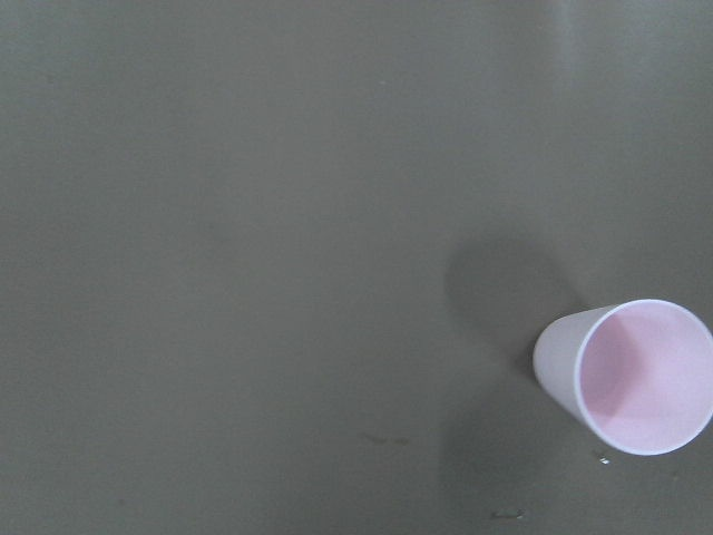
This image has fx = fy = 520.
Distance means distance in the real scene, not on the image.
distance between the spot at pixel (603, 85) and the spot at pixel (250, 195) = 25.4 cm
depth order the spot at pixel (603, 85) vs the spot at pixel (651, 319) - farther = the spot at pixel (603, 85)
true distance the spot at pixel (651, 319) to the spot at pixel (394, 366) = 15.5 cm
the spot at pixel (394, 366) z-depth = 33.9 cm
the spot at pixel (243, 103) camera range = 34.7 cm
